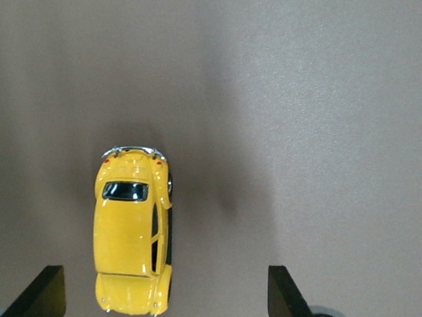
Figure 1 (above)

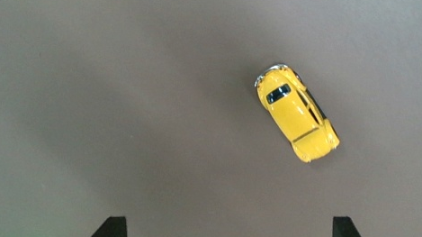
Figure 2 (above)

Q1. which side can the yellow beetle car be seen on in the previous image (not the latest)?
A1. Left

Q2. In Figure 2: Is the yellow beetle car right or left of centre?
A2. Right

